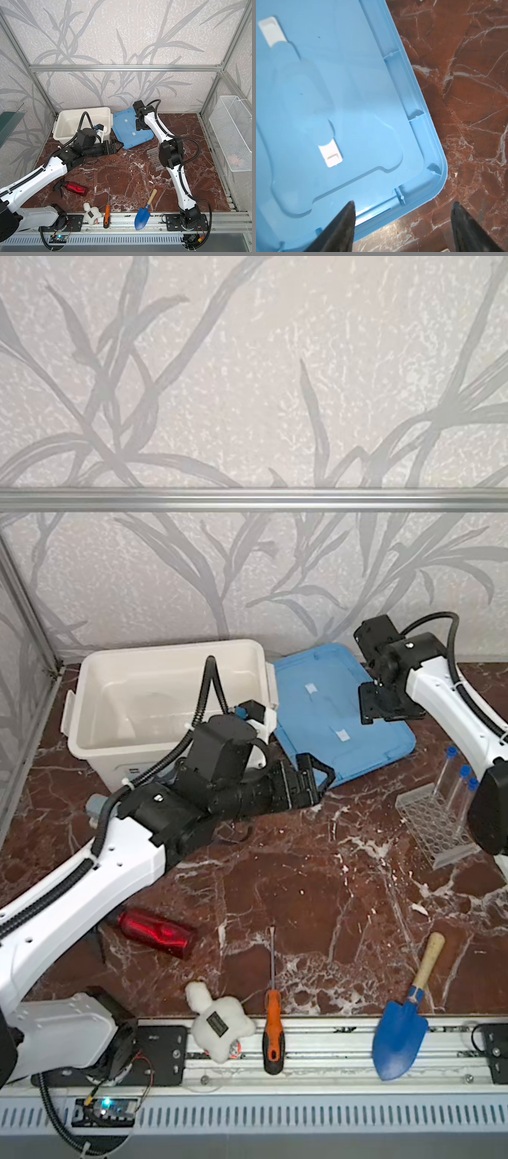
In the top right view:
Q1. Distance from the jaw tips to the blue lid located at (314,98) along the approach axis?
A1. Roughly 0.100m

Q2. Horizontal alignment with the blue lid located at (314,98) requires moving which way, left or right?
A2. Left

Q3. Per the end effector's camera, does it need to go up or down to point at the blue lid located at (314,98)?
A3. Up

